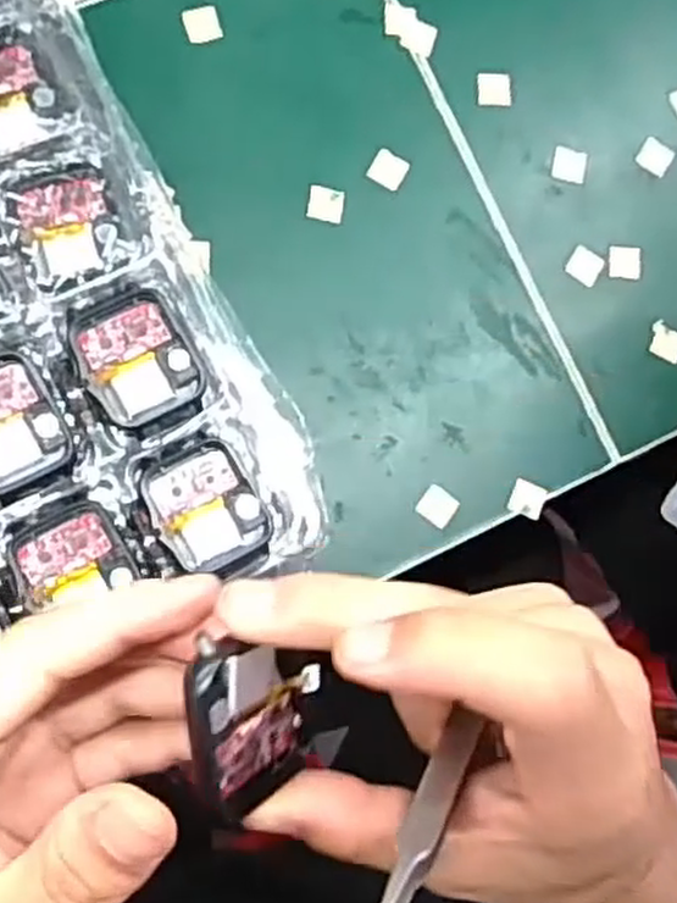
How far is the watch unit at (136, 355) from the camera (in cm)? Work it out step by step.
Edge pixels: (108, 308), (163, 418)
Real span ≈ 4.3 cm
Span in the image = √((163 - 108)² + (418 - 308)²) = 123 px
Focal length ≈ 890 px
Depth = focal length · real span / span in the image = 890 · 4.3 / 123 = 31.1 cm
